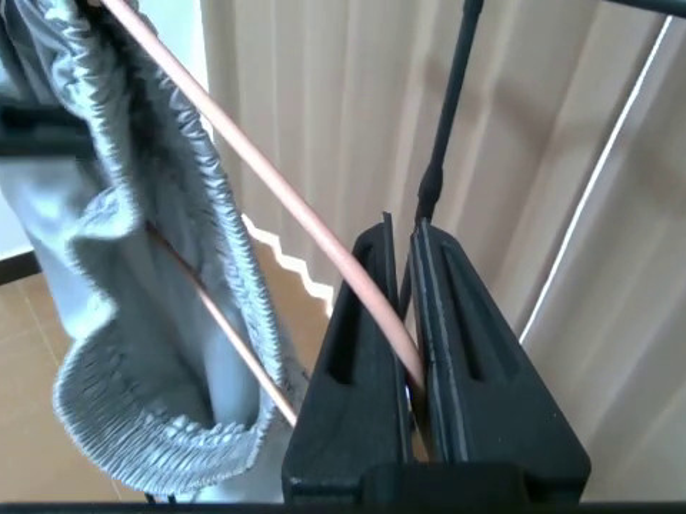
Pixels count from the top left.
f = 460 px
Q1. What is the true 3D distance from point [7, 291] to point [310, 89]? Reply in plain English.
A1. From point [7, 291] to point [310, 89] it is 124.4 cm.

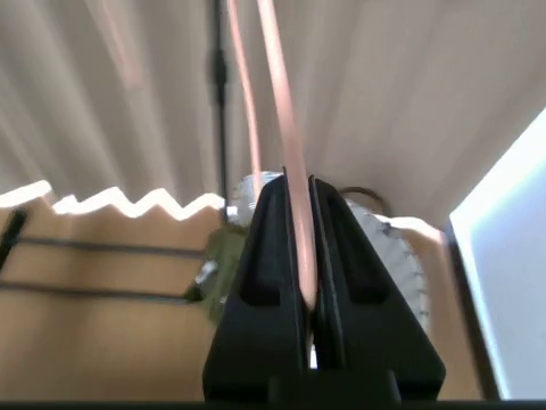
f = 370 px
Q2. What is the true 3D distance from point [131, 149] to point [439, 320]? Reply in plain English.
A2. From point [131, 149] to point [439, 320] it is 104.9 cm.

